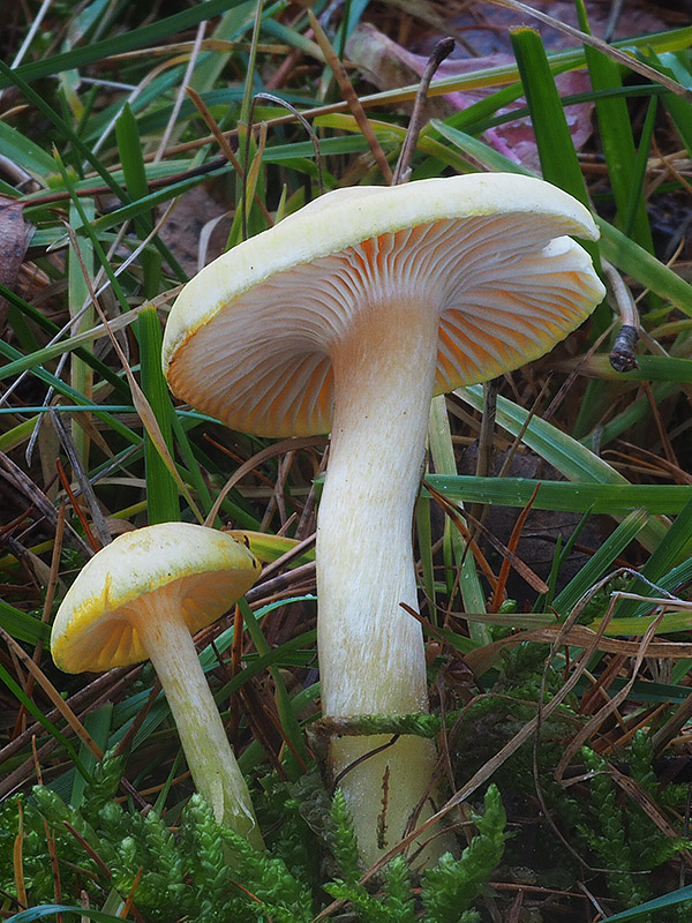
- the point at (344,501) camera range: 14.6 cm
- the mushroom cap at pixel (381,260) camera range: 14.1 cm
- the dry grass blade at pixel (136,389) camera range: 15.6 cm
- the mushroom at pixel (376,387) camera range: 14.8 cm
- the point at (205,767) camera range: 14.0 cm
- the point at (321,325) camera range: 15.2 cm
